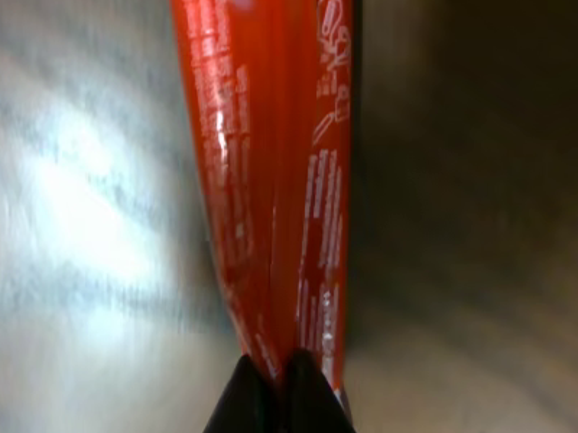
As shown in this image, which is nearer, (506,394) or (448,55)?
(448,55)

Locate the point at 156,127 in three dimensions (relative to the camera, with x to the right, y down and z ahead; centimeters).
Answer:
(-2.3, -1.6, 8.2)

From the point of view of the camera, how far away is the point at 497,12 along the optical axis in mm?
78

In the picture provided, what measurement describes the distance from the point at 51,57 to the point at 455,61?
0.223ft

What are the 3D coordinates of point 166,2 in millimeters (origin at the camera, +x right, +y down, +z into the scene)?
(-20, -34, 74)

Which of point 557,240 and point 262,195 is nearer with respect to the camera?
point 262,195

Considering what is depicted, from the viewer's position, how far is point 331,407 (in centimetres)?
7.0

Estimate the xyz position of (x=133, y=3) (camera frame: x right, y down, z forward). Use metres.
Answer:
(-0.025, -0.034, 0.074)

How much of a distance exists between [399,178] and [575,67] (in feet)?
0.114

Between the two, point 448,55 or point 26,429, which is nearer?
point 448,55

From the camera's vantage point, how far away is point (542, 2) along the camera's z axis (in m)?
0.078

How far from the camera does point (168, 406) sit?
10.6 centimetres

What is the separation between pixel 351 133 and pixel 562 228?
0.047m

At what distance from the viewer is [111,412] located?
0.106 metres

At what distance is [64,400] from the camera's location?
104mm

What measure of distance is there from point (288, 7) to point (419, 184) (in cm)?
4.0

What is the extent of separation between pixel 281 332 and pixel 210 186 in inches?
1.10

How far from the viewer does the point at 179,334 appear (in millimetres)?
99

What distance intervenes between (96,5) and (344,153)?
0.154 ft

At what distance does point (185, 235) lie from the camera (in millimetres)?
90

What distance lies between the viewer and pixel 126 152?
8.3 cm
